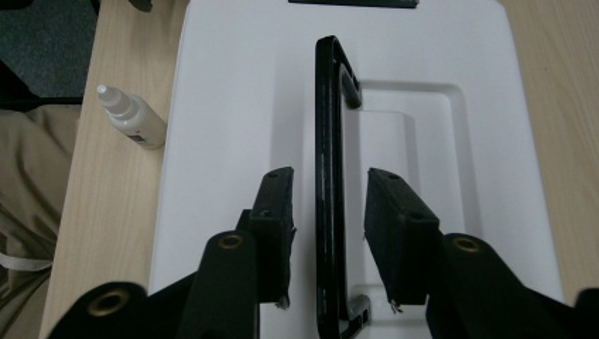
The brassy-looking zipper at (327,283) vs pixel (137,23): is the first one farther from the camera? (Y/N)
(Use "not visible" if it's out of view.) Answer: not visible
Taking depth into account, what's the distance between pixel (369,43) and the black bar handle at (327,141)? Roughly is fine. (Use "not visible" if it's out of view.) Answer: Between pixel (369,43) and the black bar handle at (327,141), the distance is 10 centimetres.
